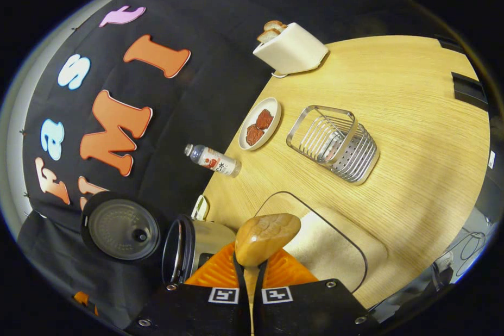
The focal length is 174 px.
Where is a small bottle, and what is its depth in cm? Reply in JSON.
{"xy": [213, 160], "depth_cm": 54.0}
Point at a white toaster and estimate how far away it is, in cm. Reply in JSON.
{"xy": [289, 48], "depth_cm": 36.9}
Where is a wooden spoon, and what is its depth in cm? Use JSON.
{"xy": [266, 237], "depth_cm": 9.0}
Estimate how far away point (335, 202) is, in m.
0.256
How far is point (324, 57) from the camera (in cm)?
42.3
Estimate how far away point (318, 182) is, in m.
0.309
